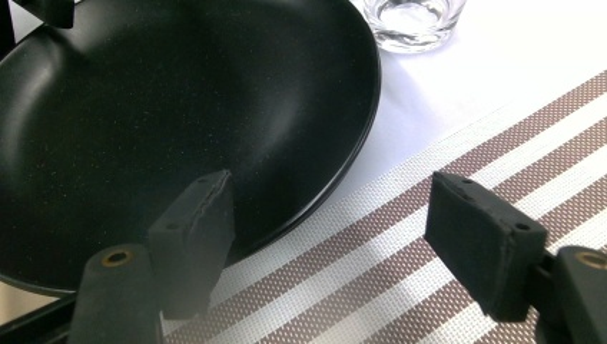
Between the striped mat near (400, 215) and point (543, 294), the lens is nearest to point (543, 294).
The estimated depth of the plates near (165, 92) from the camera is 18.9 centimeters.
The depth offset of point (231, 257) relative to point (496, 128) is -8.1 centimeters.
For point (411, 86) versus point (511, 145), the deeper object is point (411, 86).
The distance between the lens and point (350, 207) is 16.0 centimeters.
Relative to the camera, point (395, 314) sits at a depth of 13.4 centimeters.
